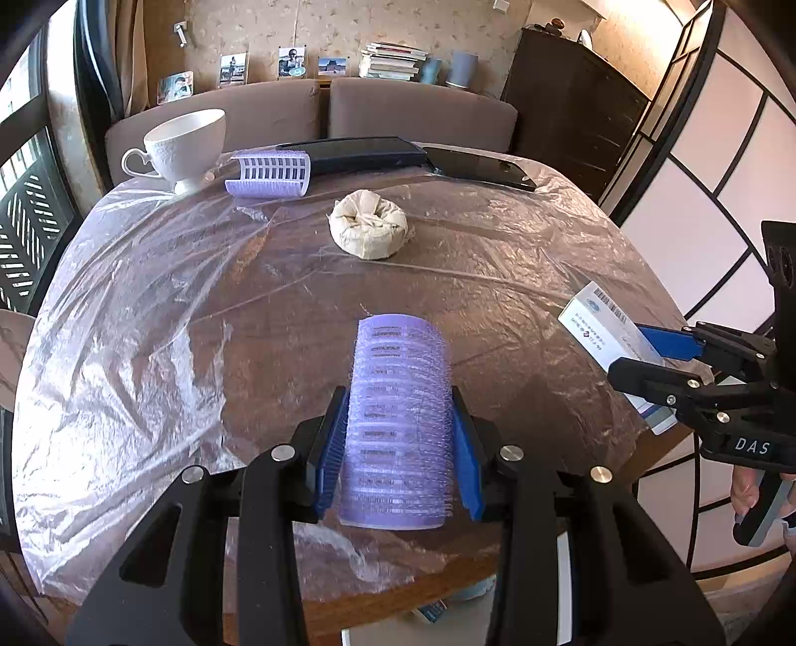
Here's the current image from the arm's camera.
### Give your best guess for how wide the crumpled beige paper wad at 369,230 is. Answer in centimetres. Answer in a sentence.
To grasp the crumpled beige paper wad at 369,230, the gripper must open about 5.7 centimetres.

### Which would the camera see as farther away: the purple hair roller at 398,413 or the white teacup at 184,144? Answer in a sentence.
When the purple hair roller at 398,413 and the white teacup at 184,144 are compared by camera distance, the farther is the white teacup.

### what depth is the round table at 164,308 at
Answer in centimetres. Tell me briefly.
The depth of the round table at 164,308 is 15.7 centimetres.

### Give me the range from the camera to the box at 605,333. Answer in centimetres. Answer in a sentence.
Relative to the camera, the box at 605,333 sits at a depth of 13.0 centimetres.

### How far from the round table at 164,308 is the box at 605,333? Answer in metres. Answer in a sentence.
Between the box at 605,333 and the round table at 164,308, the distance is 0.258 metres.

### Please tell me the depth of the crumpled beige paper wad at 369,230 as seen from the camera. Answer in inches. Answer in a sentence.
The crumpled beige paper wad at 369,230 appears at a camera distance of 7.7 inches.

